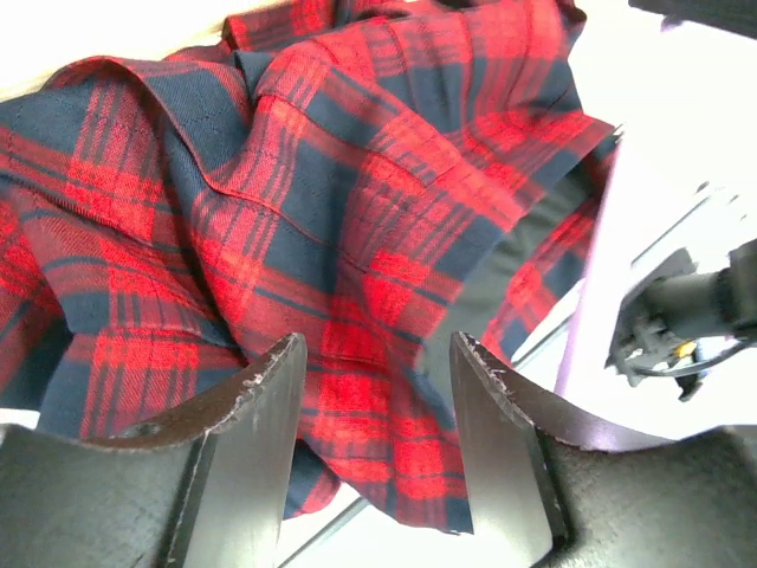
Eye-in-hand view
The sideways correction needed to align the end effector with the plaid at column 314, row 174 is 3.0 cm left.
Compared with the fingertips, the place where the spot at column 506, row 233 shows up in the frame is higher.
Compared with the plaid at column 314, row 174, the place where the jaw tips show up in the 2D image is lower.
